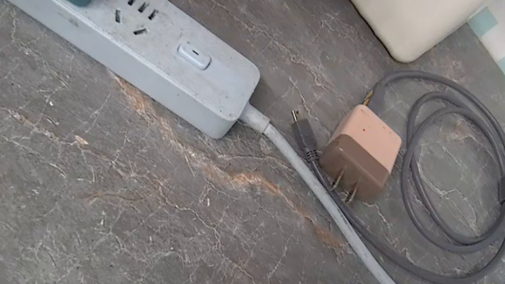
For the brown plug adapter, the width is 44 mm.
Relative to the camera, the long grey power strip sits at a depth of 228 mm.
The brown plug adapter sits 268 mm from the camera.
